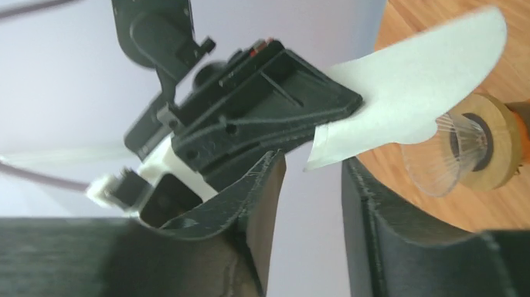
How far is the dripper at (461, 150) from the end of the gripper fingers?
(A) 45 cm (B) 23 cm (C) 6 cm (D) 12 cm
B
